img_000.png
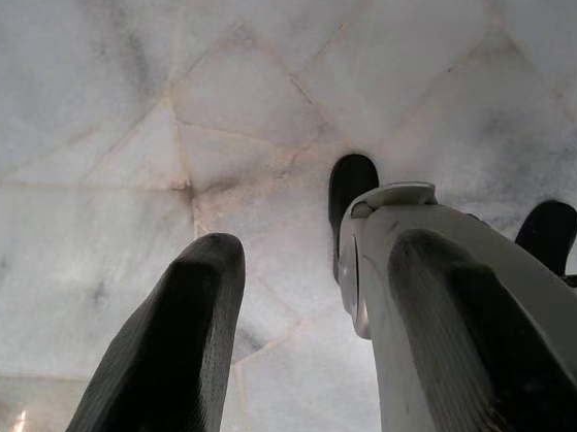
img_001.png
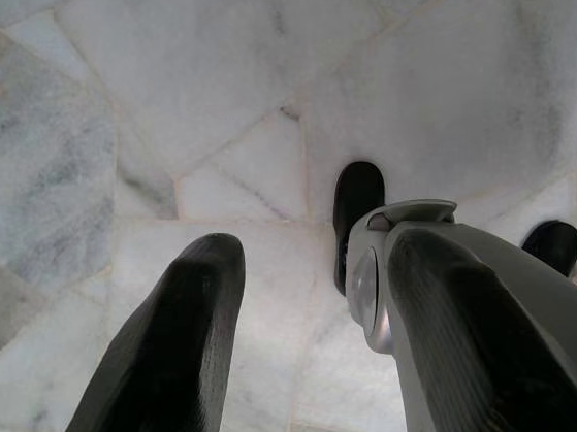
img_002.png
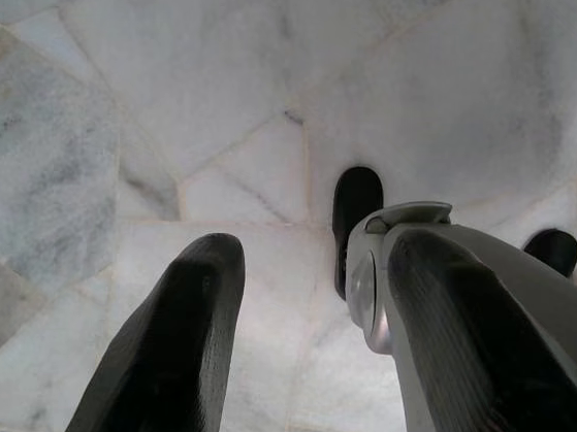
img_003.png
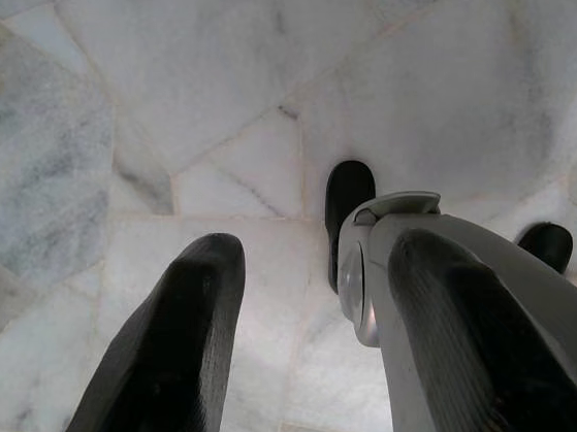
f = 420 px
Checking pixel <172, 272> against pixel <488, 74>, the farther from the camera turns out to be pixel <488, 74>.
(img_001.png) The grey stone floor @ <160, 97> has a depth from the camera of 63.5 centimetres.
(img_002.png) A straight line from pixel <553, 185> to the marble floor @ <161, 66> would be 61.2 centimetres long.
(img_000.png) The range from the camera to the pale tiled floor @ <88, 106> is 62.6 centimetres.
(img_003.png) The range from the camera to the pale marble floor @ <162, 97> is 63.8 centimetres.
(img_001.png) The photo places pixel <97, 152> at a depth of 65.3 centimetres.
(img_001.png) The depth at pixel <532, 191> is 61.7 centimetres.
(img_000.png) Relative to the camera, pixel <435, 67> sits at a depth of 59.5 centimetres.
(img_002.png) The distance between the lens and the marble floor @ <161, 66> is 63.2 centimetres.
